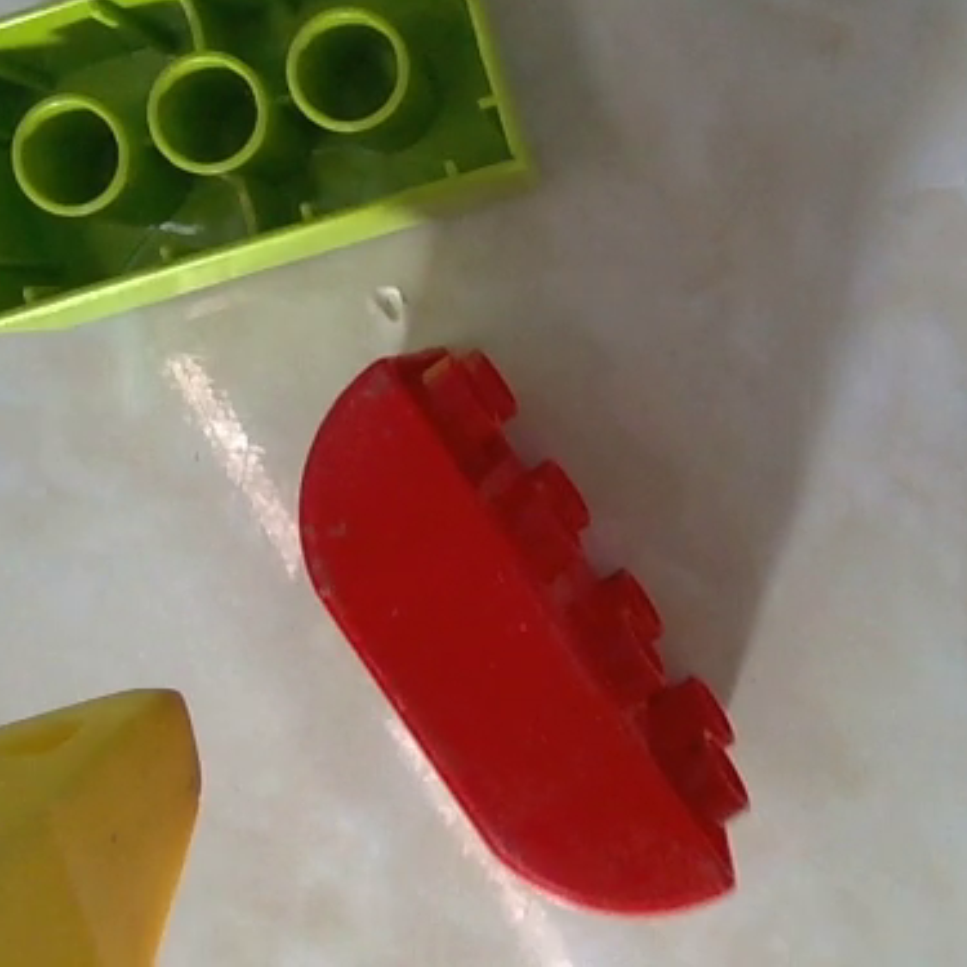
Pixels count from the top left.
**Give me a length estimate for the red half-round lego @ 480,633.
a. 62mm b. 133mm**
a.

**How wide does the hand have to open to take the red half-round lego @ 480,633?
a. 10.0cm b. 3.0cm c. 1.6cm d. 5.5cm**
b.

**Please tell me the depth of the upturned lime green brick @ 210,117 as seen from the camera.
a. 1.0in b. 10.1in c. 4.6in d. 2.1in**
c.

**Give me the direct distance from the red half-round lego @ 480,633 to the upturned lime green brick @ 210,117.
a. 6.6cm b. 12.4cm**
a.

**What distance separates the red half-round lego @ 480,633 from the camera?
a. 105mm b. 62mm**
a.

